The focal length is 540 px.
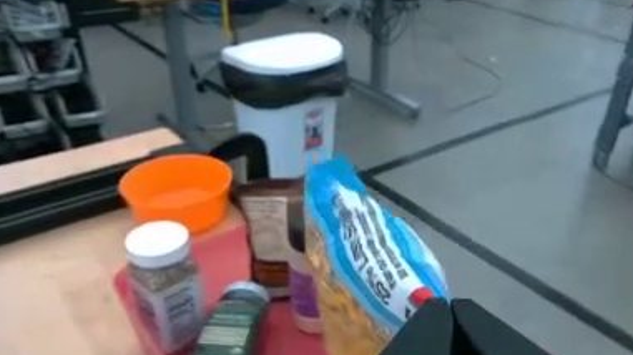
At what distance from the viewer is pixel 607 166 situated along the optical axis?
2492 mm

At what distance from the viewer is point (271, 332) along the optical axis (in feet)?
1.563

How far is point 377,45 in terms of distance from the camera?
3.088 m

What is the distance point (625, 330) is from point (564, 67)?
2.776 m

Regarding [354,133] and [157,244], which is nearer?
[157,244]

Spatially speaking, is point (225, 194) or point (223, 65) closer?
point (225, 194)

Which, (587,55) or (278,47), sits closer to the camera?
(278,47)

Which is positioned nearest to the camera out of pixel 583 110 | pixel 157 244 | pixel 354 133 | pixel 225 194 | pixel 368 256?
pixel 368 256

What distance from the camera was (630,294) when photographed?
1687 mm

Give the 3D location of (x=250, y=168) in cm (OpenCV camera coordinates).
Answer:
(-8.5, -1.0, 73.3)

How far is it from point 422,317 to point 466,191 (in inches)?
90.80

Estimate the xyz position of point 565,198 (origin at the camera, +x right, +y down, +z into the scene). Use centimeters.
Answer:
(110.6, 8.8, 225.0)

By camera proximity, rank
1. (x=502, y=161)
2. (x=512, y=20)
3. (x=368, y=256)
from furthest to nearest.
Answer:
(x=512, y=20) → (x=502, y=161) → (x=368, y=256)

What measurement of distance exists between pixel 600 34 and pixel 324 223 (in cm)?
536.8

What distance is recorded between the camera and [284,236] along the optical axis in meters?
0.482

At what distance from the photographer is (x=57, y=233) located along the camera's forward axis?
61.8 centimetres

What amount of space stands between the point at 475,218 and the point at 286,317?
5.783 feet

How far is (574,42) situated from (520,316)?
11.641 ft

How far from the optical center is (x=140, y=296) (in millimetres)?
423

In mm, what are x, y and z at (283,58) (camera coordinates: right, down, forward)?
(-108, -415, 1972)

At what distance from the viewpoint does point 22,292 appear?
1.758ft

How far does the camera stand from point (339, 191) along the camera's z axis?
13.5cm

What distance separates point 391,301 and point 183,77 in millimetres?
2760
